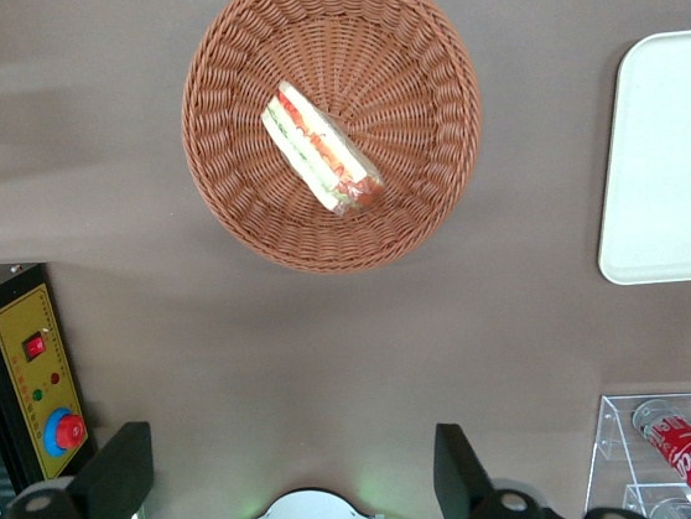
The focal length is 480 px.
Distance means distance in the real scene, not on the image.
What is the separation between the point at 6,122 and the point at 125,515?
559mm

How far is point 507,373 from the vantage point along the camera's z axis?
0.62 meters

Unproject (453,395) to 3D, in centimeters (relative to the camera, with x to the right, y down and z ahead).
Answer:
(14.2, 18.0, 63.0)

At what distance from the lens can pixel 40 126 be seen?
52.9 centimetres

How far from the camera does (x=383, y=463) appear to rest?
2.191ft

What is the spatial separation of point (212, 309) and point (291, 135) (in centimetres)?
25.3

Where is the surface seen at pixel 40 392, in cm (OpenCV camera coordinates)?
(-36.1, 15.7, 54.9)

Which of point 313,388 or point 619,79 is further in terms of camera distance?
point 313,388

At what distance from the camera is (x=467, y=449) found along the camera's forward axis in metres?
0.13

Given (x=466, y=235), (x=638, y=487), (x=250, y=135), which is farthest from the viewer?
(x=638, y=487)

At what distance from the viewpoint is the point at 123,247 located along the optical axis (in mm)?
572

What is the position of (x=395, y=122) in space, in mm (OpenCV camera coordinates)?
(52, -144, 510)

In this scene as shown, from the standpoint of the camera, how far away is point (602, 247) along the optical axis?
0.56 metres

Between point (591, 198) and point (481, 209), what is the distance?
12.2cm

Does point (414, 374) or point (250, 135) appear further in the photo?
point (414, 374)

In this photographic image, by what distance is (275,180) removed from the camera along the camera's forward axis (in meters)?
0.53

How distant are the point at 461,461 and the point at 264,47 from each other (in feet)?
1.54

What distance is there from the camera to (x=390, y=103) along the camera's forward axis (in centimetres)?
50.4

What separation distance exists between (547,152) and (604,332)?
23.9 cm

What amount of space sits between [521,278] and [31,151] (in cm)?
58.7

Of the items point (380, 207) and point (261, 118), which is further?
point (380, 207)

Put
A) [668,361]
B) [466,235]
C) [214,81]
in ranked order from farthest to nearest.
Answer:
[668,361] > [466,235] > [214,81]

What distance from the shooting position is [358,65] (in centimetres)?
49.2
